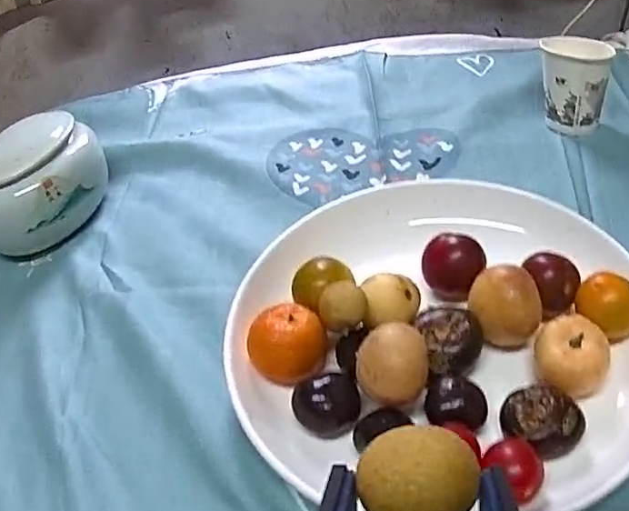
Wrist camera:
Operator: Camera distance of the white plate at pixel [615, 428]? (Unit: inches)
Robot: Approx. 9.9 in
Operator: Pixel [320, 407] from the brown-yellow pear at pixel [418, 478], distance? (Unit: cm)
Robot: Approx. 17.0 cm
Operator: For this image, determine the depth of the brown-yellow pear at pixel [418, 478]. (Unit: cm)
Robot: Approx. 10.5 cm
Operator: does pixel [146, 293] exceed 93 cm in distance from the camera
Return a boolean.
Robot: False
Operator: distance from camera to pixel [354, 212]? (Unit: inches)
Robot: Approx. 15.1 in
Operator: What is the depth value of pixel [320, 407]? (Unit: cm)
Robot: Approx. 27.1 cm
